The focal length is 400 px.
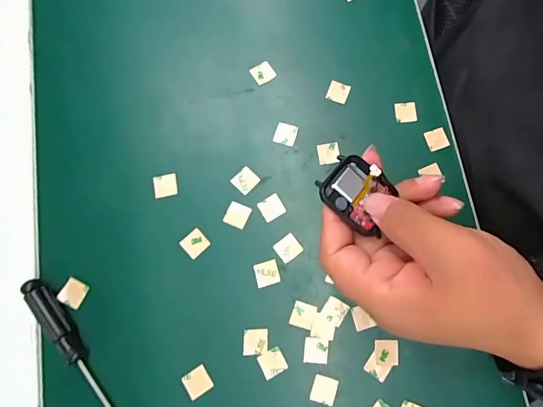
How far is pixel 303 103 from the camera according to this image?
0.30m

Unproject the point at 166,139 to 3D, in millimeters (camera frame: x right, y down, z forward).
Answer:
(-74, -47, 312)

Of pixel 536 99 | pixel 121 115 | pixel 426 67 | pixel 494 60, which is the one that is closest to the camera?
pixel 536 99

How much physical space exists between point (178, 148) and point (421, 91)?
0.18 metres

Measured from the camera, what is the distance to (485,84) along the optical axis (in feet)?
0.80

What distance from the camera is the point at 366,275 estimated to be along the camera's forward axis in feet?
0.69

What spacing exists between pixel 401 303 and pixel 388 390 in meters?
0.09

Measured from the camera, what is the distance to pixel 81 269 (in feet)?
0.99

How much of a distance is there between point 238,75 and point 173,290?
161 mm

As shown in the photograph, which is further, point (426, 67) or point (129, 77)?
point (129, 77)

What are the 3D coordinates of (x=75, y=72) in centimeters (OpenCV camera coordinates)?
(-14.3, -9.9, 33.5)

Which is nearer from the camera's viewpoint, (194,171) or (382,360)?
(382,360)

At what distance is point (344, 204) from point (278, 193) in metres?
0.07

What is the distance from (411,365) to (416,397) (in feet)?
0.06

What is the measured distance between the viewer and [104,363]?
11.44 inches

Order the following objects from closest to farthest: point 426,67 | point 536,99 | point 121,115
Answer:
point 536,99
point 426,67
point 121,115

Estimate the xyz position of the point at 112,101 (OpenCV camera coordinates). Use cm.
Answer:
(-11.4, -7.6, 32.3)

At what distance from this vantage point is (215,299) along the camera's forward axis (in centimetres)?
28.7

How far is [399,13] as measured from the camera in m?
0.30

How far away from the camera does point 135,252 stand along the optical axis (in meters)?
0.30

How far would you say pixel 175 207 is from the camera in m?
0.30

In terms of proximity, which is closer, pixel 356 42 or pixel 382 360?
pixel 382 360

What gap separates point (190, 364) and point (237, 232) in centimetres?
8.8
